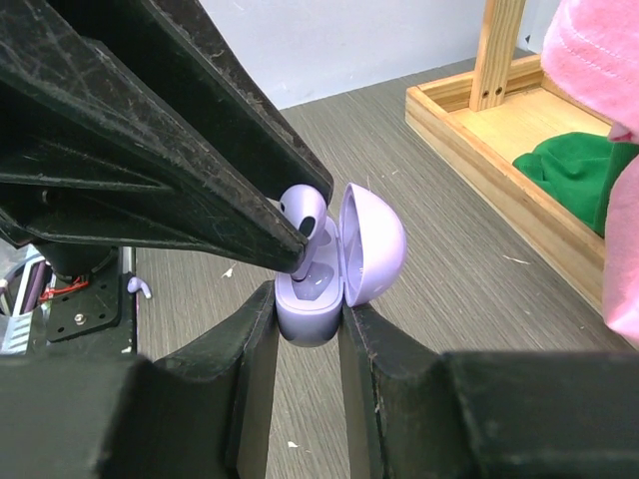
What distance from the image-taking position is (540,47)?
71.6 centimetres

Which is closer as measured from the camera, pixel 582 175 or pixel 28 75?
pixel 28 75

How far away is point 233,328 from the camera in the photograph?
3.83 inches

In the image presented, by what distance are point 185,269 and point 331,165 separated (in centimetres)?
23.5

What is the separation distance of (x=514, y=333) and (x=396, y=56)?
57.3cm

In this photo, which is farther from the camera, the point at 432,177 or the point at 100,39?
the point at 432,177

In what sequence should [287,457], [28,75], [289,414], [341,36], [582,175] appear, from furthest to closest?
[341,36], [582,175], [289,414], [287,457], [28,75]

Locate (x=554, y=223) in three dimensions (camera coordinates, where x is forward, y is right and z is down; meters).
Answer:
(0.350, 0.217, -0.019)

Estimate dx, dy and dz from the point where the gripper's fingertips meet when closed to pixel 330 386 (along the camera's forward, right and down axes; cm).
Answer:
(16.9, 1.6, 9.8)

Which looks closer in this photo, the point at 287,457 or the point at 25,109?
the point at 25,109

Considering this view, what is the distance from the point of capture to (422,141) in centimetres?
54.2

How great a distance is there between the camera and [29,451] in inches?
1.15

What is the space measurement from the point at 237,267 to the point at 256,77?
396 mm

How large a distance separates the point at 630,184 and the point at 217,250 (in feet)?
0.721

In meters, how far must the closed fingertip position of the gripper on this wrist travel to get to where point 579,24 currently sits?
0.157

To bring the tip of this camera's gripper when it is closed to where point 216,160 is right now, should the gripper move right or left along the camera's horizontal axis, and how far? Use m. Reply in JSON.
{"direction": "left", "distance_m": 0.020}

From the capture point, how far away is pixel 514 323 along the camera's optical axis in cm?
33.7

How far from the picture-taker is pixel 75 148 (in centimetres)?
9.4

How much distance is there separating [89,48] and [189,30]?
2.4cm

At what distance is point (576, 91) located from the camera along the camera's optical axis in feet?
0.560

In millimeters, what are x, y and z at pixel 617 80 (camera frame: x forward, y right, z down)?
(162, 126, -68)

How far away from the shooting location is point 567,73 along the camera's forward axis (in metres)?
0.170

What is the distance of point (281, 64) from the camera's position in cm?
66.4

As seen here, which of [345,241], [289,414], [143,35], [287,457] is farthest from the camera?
[289,414]

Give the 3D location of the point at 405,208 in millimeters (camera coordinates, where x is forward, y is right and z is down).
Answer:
(453, 106, -42)

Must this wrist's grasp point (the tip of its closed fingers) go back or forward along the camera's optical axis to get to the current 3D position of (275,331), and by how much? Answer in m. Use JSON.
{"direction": "back", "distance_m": 0.022}

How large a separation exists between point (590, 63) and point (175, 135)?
175mm
